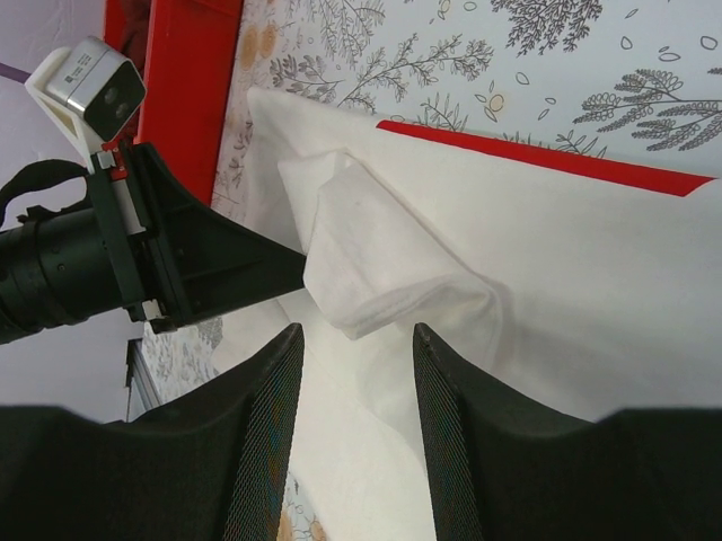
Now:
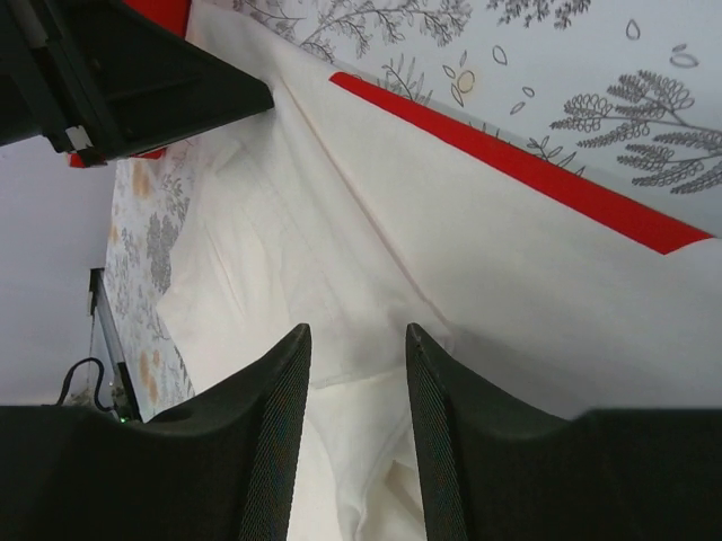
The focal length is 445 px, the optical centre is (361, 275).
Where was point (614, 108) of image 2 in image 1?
[622, 99]
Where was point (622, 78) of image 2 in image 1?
[624, 77]
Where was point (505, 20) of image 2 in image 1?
[523, 53]
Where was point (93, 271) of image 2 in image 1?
[130, 342]
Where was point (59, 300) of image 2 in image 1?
[98, 373]
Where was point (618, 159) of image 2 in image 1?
[633, 135]
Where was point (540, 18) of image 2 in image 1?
[551, 47]
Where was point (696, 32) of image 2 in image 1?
[674, 36]
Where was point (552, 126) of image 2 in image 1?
[574, 122]
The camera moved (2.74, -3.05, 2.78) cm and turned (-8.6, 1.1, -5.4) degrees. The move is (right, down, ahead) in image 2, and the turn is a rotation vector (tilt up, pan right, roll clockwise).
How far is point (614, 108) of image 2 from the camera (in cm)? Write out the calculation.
Same point in image 1: (622, 99)
Lens distortion: small
Corrected for the turn = (622, 99) rotated by (8.6, -1.1, 5.4) degrees = (648, 46)
Shift in y = 46 - 108 = -62 px
Pixels from centre = 46 - 275 = -229 px
Depth = (focal length * move down - pixels from centre * move ahead) / shift = (445 * (-3.05) - (-229) * 2.78) / (-62) = (-1357.25 - (-636.62)) / (-62) = -720.63 / (-62) = 11.6 cm
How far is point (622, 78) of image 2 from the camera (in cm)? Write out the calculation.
Same point in image 1: (624, 77)
Lens distortion: small
Corrected for the turn = (624, 77) rotated by (8.6, -1.1, 5.4) degrees = (654, 22)
Shift in y = 22 - 78 = -56 px
Pixels from centre = 22 - 275 = -253 px
Depth = (focal length * move down - pixels from centre * move ahead) / shift = (445 * (-3.05) - (-253) * 2.78) / (-56) = (-1357.25 - (-703.34)) / (-56) = -653.91 / (-56) = 11.7 cm
